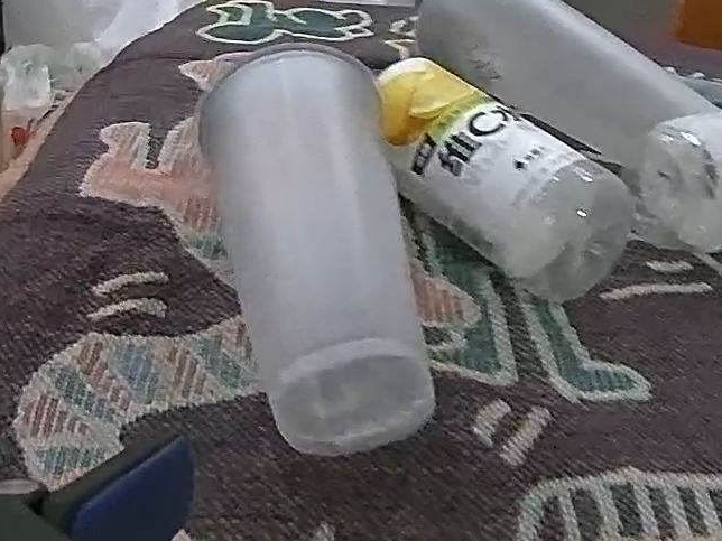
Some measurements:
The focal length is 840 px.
1. A person faces the camera. To push the frosted cup at pixel (287, 130) toward the white-wrapped bottle at pixel (548, 215), which way should they slide it, their left or right?
A: right
B: left
B
2. A pointer held at the white-wrapped bottle at pixel (548, 215) should indicate the frosted cup at pixel (287, 130). Which way in the image does it aim horizontally, left or right?
A: left
B: right
A
3. To set a sponge in the opposite half of the image from the part of the patterned cloth at pixel (562, 514), should the robot put it in the left or right half?
A: left
B: right
A
